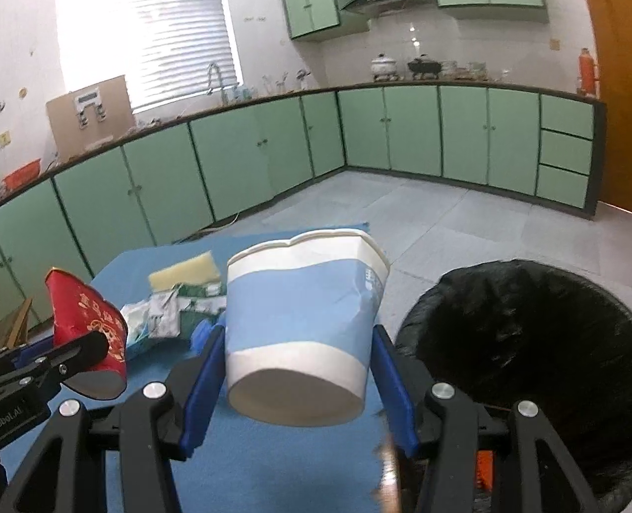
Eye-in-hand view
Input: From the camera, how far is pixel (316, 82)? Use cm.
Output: 274.3 cm
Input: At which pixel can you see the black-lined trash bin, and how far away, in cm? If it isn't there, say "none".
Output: (547, 350), 33.1 cm
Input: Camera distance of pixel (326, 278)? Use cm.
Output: 11.4 cm
